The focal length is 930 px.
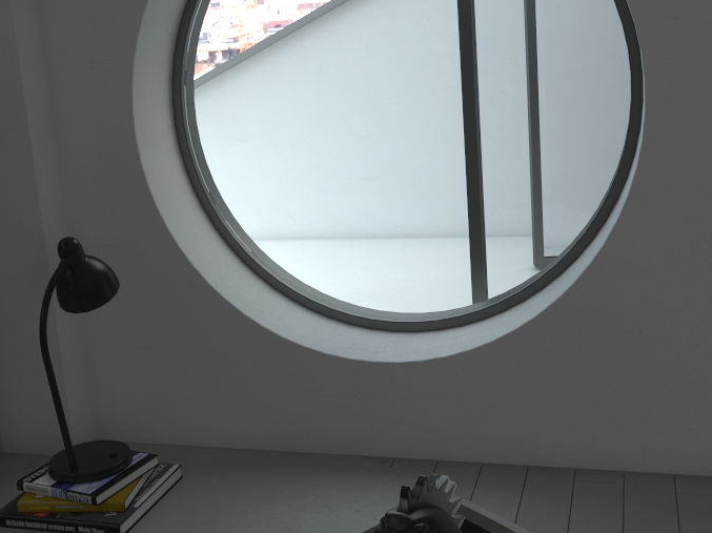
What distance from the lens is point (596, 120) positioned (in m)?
47.6

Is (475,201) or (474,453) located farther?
(475,201)

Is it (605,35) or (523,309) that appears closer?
(523,309)

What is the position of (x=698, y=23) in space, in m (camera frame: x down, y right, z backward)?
(-0.60, 0.85, -2.30)

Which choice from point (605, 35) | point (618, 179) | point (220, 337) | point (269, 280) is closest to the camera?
point (618, 179)

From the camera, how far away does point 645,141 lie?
2402 millimetres

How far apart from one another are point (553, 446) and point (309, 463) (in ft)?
2.36

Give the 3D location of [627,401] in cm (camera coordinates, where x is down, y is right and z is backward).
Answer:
(37, 74, -258)

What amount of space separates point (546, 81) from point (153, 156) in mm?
47081

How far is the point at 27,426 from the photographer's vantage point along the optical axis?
3.01 metres

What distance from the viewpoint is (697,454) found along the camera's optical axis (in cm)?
256

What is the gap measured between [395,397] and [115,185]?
1.08m

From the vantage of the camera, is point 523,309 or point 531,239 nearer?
point 523,309

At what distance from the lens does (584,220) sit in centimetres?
4813

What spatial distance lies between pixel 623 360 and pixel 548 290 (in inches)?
12.2

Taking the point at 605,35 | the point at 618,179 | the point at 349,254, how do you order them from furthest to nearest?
1. the point at 605,35
2. the point at 349,254
3. the point at 618,179

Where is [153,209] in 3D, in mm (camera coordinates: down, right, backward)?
(-174, -622, -2841)

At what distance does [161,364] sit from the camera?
9.73ft

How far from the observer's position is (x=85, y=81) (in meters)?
2.80

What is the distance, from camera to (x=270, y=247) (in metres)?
23.1

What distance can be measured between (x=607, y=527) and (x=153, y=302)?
4.87ft

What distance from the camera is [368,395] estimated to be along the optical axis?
2.79 m

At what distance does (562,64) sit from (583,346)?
47271mm
